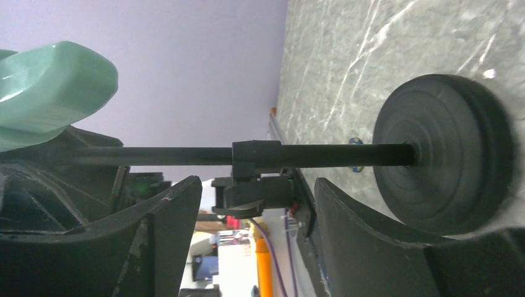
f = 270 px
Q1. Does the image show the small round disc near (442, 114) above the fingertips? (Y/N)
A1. Y.

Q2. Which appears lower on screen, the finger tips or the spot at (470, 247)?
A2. The spot at (470, 247).

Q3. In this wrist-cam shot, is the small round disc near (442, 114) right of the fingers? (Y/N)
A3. Y.

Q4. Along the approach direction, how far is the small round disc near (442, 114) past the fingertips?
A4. 0.051 m.

